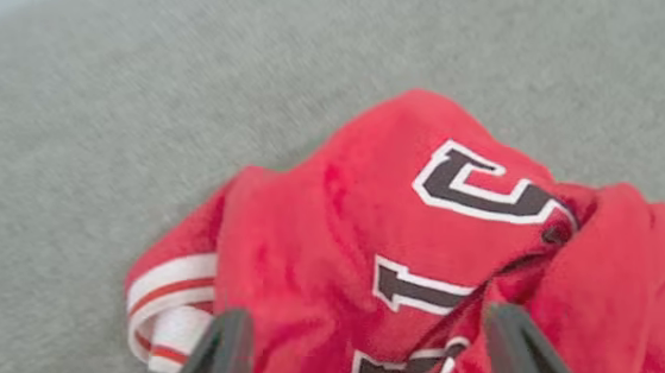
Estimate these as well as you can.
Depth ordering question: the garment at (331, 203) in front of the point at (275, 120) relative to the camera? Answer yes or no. Yes
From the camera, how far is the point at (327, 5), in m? 0.283 metres
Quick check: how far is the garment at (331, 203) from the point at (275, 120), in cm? 9.9 centimetres
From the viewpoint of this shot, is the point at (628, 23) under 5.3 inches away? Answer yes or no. No
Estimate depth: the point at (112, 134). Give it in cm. 24.4 centimetres
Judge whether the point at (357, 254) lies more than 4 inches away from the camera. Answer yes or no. Yes
